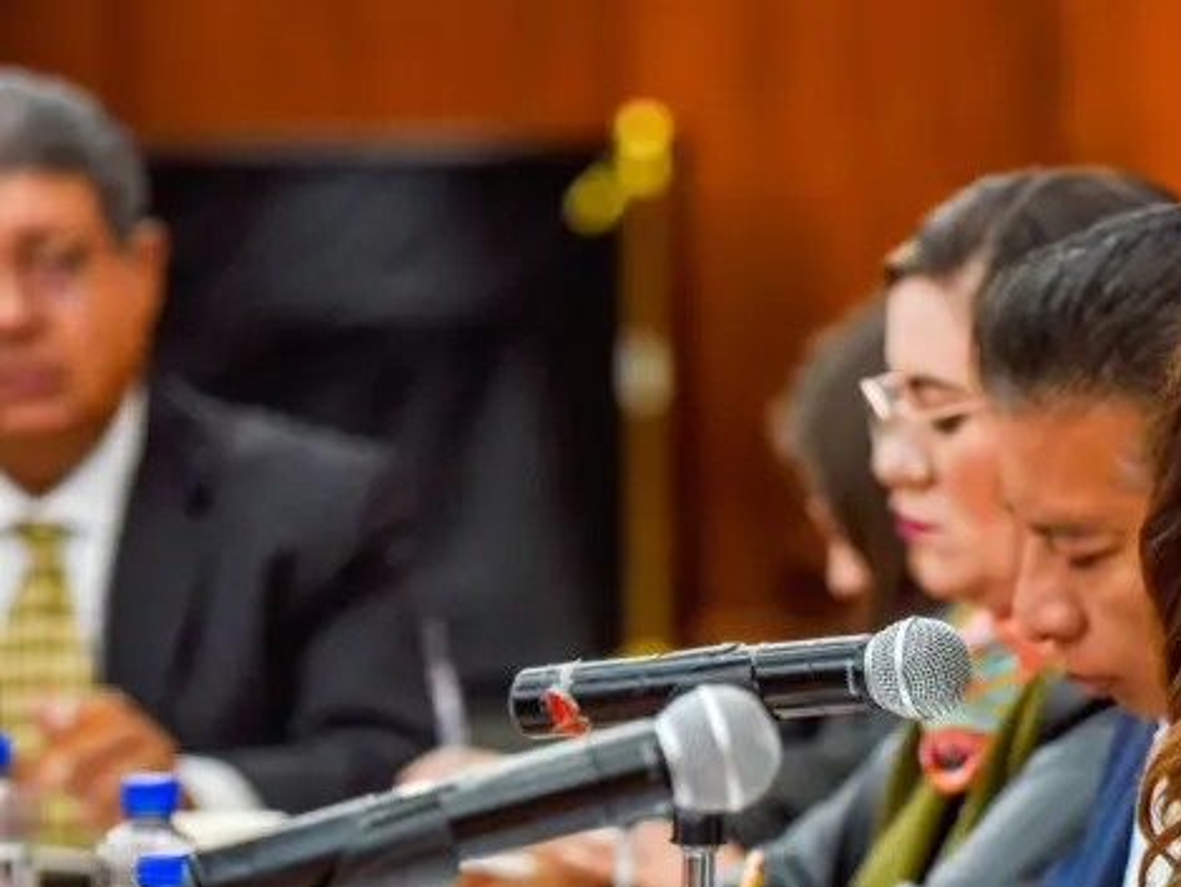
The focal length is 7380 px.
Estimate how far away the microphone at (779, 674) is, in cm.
448.8
